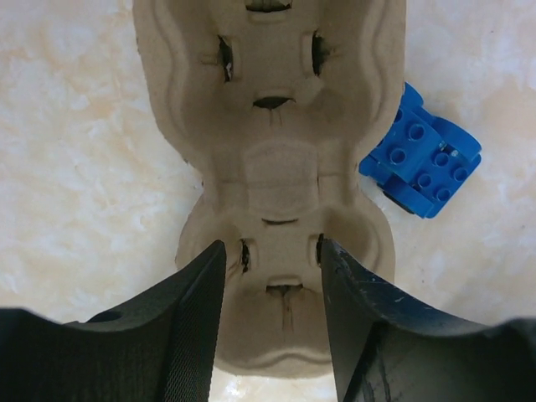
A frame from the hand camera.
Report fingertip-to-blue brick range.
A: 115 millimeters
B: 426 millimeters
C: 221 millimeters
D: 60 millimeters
A
